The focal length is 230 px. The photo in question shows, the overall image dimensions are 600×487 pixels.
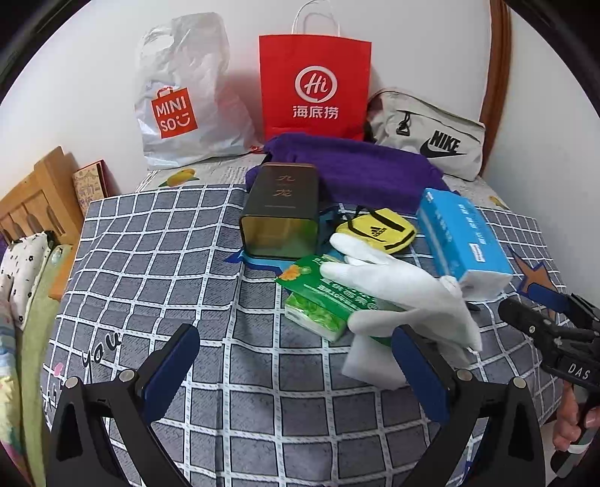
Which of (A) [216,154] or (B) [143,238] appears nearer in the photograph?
(B) [143,238]

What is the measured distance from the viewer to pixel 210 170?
41.2 centimetres

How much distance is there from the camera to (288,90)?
38.2 centimetres

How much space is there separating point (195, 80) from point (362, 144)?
363mm

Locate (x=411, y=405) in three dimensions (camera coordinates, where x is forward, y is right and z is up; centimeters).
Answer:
(15.2, 10.0, -12.6)

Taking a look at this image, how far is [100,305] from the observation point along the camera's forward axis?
19.9 centimetres

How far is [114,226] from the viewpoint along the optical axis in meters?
0.293

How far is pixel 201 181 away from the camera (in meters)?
0.379

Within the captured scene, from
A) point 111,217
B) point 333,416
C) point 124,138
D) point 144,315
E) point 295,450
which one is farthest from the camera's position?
point 124,138

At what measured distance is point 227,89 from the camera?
33.7 cm

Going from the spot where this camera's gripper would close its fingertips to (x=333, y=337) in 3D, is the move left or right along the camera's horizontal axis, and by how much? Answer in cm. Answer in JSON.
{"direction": "right", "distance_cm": 3.2}

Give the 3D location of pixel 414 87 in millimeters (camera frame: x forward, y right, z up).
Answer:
(451, 336, 492)

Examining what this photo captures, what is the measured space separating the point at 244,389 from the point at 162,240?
22.3 centimetres

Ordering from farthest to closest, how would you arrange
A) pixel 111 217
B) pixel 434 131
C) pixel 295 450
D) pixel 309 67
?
pixel 434 131
pixel 309 67
pixel 111 217
pixel 295 450

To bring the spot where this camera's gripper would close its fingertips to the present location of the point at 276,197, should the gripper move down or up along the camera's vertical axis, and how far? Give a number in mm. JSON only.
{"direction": "up", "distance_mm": 101}

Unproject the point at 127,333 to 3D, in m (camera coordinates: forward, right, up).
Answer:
(0.181, -0.173, -0.075)

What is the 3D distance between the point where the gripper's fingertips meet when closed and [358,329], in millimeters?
47

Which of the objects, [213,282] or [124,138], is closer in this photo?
[213,282]

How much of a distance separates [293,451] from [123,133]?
80.7cm

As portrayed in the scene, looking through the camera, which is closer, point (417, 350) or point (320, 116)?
point (417, 350)

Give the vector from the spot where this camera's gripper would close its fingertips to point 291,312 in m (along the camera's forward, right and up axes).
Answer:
(0.067, -0.004, -0.011)

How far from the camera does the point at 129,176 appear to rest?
574 mm

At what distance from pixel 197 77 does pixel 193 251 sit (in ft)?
1.025

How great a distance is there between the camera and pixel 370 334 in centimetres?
14.9

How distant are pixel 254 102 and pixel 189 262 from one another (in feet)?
1.484

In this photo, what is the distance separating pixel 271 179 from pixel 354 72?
0.335m

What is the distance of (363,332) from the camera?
147 mm
